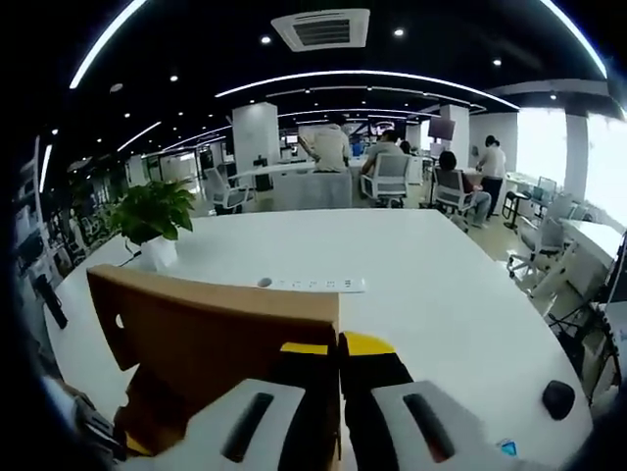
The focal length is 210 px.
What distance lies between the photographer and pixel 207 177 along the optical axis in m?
2.225

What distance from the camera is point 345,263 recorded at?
57.5 centimetres

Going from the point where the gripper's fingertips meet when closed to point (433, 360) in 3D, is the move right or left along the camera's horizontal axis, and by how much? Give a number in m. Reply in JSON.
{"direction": "right", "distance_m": 0.168}

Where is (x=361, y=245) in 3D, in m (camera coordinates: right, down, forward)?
(0.104, 0.020, 0.666)

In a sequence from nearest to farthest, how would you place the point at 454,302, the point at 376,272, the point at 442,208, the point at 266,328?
the point at 266,328
the point at 454,302
the point at 376,272
the point at 442,208

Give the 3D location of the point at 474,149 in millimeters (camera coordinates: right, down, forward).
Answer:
(4092, -2532, 4336)

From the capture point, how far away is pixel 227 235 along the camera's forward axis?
0.805 metres

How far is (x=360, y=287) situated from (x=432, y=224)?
514 mm

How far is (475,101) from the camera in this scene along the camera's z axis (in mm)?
3407

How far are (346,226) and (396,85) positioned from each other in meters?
4.728

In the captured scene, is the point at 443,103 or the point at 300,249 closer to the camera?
the point at 300,249

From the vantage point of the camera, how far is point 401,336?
0.339 m

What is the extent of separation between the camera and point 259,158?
4.613 meters

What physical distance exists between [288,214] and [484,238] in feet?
8.623

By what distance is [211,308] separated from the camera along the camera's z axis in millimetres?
105

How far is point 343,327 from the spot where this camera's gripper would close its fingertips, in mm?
270

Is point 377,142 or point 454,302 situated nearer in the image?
point 454,302

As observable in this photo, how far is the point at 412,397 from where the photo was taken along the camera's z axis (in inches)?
2.13

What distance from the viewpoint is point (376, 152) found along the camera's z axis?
218.2 centimetres

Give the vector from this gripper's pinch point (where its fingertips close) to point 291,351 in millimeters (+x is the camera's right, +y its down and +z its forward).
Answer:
(-29, -2, -40)

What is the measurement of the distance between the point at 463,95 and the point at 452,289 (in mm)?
5545

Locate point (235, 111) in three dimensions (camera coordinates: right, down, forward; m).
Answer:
(-2.333, -3.200, 4.035)

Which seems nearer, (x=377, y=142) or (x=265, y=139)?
(x=377, y=142)

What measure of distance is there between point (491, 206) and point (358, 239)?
325.6 centimetres

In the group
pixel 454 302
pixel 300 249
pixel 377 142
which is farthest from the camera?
pixel 377 142

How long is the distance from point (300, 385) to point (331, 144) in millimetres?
2425

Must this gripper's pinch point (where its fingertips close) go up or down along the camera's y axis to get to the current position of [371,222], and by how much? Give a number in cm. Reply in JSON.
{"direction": "up", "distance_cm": 12.8}
